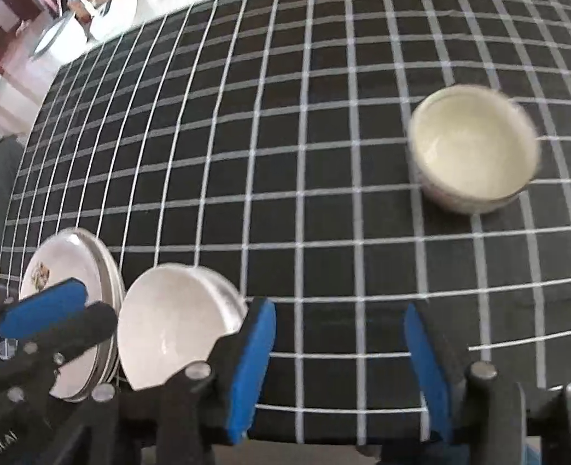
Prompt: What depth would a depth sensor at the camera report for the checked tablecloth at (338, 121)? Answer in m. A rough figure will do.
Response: 0.31 meters.

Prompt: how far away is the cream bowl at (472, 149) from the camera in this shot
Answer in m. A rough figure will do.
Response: 0.23 meters.

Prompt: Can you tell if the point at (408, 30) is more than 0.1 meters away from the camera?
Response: Yes.

